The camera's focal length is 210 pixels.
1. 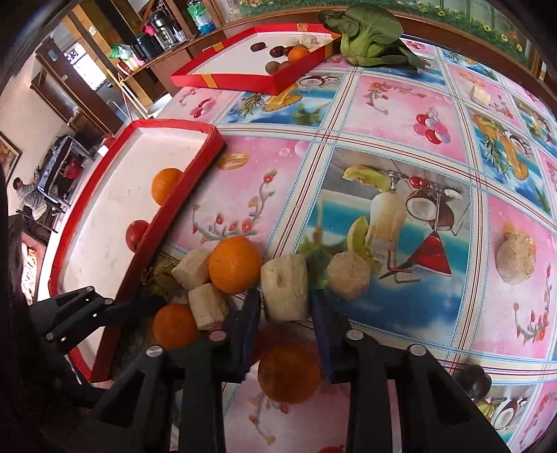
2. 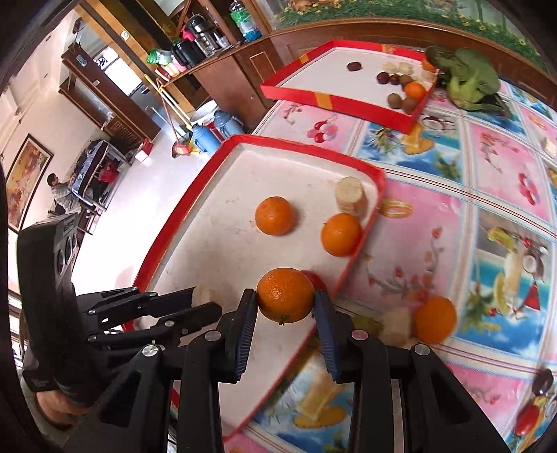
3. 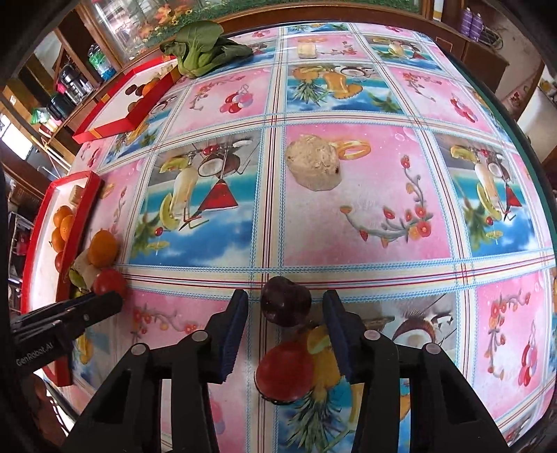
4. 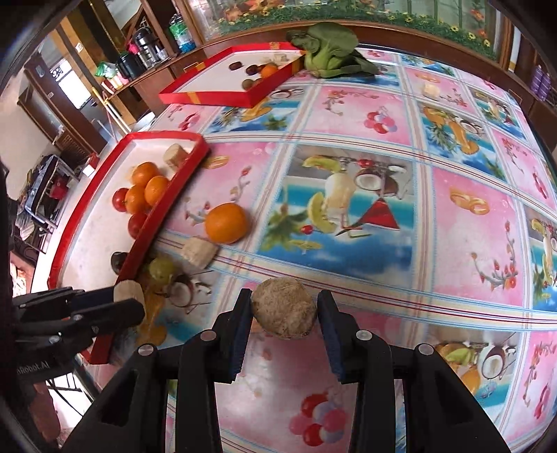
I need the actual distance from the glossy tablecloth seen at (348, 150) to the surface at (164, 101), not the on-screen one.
410 mm
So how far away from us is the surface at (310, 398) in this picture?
120 mm
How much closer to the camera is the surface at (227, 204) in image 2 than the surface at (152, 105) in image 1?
1120 mm
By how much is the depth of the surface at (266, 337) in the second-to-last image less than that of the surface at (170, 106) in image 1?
150 mm
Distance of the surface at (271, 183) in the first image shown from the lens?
170 mm
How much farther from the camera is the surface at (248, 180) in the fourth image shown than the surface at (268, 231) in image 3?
61 mm
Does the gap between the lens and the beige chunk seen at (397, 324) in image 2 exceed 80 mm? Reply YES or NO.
YES
